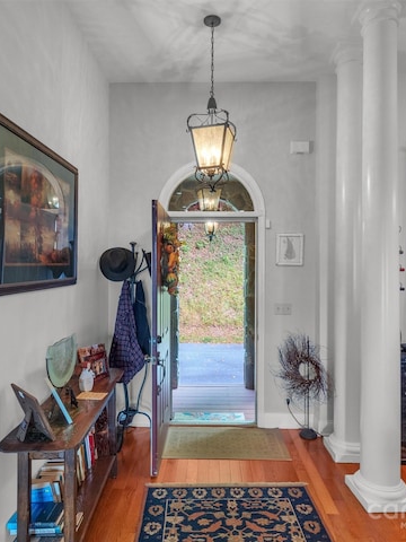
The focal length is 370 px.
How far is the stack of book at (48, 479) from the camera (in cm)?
193.6
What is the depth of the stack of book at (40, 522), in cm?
179.0
